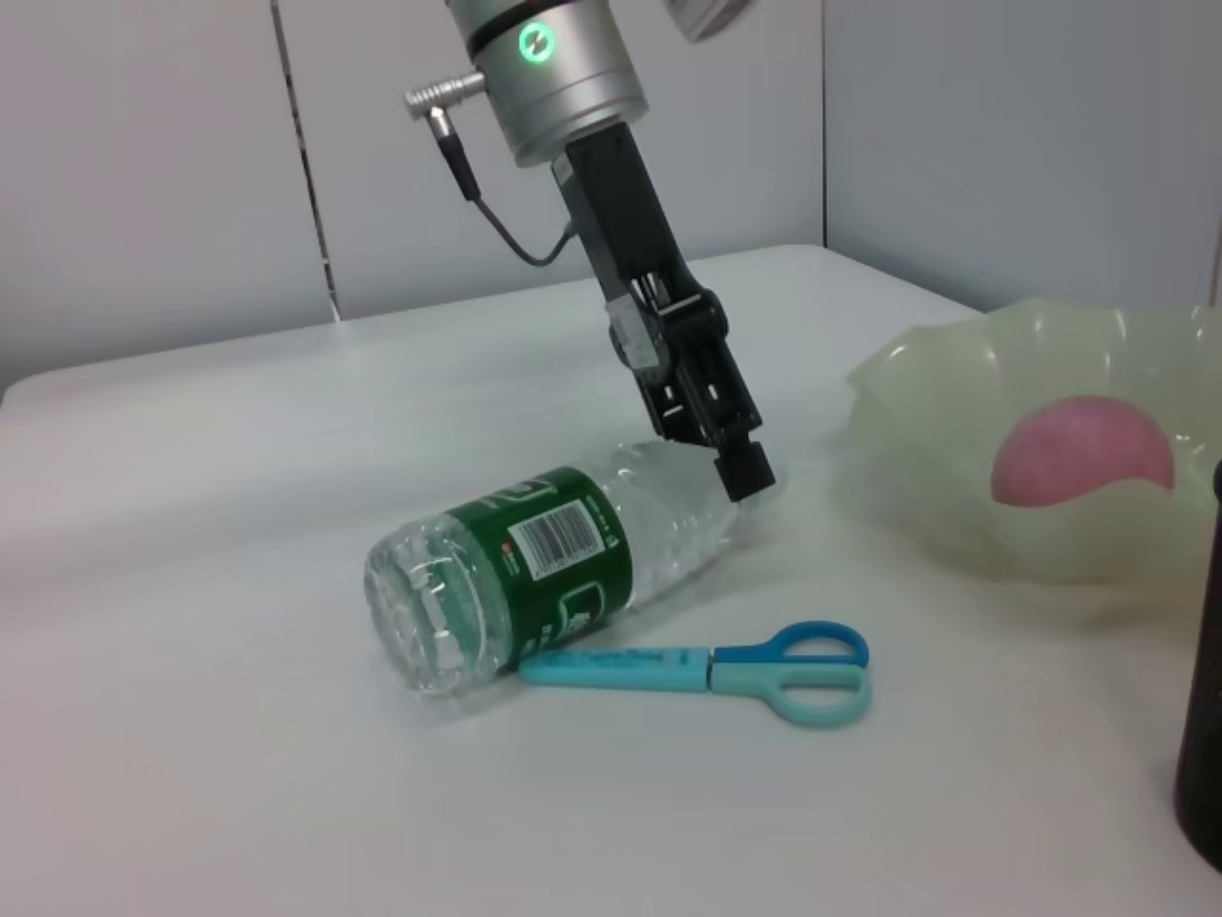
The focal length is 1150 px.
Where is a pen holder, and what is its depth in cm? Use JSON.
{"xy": [1190, 801], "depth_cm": 32.7}
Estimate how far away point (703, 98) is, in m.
0.893
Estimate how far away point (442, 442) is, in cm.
62.8
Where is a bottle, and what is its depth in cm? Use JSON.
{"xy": [485, 583], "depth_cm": 39.2}
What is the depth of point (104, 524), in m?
0.565
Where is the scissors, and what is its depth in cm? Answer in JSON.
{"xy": [760, 669], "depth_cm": 40.3}
